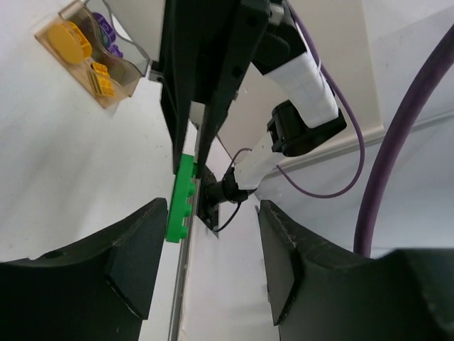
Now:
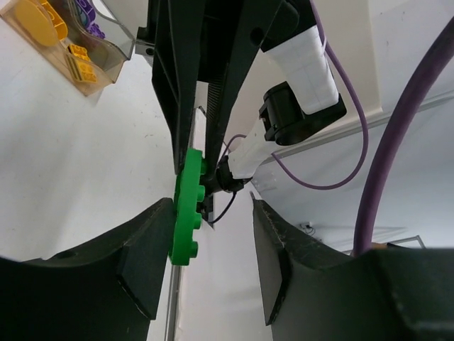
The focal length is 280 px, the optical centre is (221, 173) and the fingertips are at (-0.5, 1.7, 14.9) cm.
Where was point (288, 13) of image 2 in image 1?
[277, 44]
